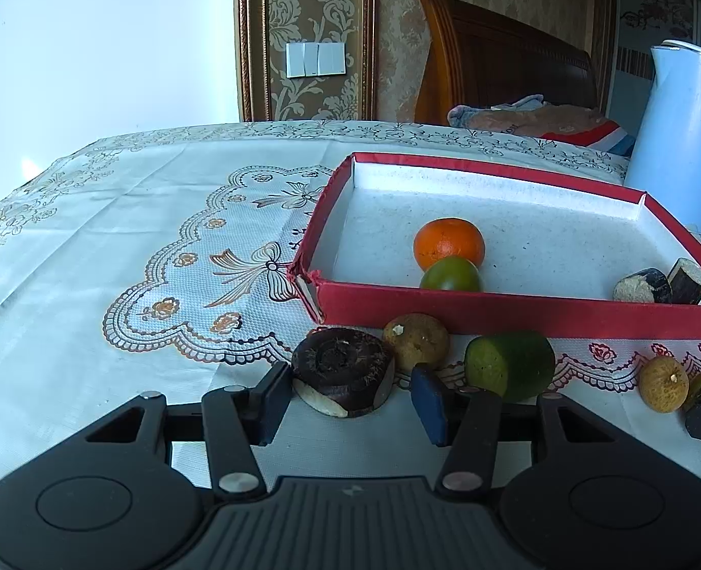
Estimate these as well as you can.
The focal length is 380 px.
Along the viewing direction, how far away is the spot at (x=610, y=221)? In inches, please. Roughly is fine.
12 inches
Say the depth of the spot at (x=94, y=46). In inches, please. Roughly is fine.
22 inches
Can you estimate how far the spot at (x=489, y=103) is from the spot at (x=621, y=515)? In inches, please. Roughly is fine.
58 inches
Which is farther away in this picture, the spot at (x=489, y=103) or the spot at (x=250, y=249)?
the spot at (x=489, y=103)
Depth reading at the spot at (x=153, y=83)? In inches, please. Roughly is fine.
27 inches
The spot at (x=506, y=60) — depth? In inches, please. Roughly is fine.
49 inches
